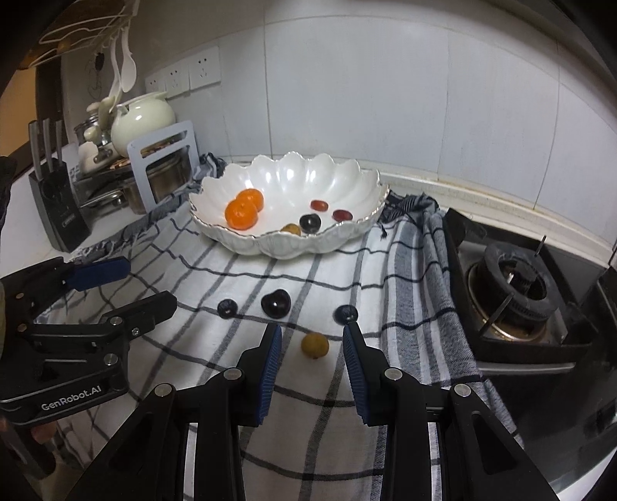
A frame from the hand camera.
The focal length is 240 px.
Suppose the stove burner at (513, 292) leans over sideways onto the loose longan at (314, 345). Which side of the stove burner at (513, 292) should be propped, left or right, camera's view?
A) right
B) left
Answer: B) left
To push the loose longan at (314, 345) away from the stove burner at (513, 292), should I put my hand on the left or right side of the loose longan at (314, 345), as seen from the camera?
A) left
B) right
Answer: B) right
